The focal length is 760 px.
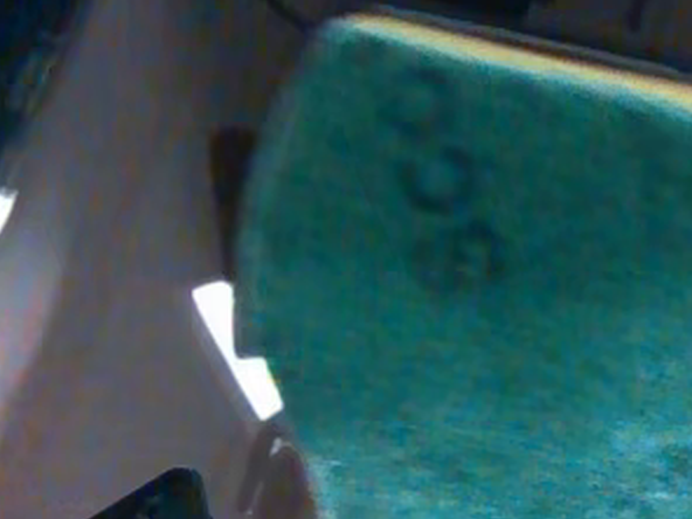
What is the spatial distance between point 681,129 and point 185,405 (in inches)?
3.52

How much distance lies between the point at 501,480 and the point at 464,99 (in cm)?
5.1

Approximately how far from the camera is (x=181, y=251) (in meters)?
0.12

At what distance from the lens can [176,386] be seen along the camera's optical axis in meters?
0.13

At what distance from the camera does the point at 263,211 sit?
0.287 feet

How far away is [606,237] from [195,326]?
6.8 cm

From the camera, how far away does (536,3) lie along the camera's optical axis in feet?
0.34

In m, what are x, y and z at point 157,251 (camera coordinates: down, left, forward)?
(-0.001, 0.027, 0.121)

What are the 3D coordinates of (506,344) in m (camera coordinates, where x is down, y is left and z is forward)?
(0.010, -0.019, 0.090)

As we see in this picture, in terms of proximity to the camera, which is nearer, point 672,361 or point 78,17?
point 672,361

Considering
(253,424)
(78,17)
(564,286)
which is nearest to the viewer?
(564,286)

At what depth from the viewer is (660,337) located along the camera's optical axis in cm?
8.8

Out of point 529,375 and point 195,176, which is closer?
point 529,375

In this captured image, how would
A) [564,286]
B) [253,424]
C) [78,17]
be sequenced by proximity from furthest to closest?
[253,424], [78,17], [564,286]

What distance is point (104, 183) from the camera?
11.8cm

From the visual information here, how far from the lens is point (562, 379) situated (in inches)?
3.61

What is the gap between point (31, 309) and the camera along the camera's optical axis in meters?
0.13

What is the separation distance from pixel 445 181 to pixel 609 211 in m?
0.02

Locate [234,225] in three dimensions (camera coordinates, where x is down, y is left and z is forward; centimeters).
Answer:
(-0.5, 1.6, 11.9)

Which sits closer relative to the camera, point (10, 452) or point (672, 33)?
point (672, 33)

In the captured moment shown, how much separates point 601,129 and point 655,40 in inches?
1.32

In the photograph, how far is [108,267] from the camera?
0.12 meters

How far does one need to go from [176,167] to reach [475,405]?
0.183 ft
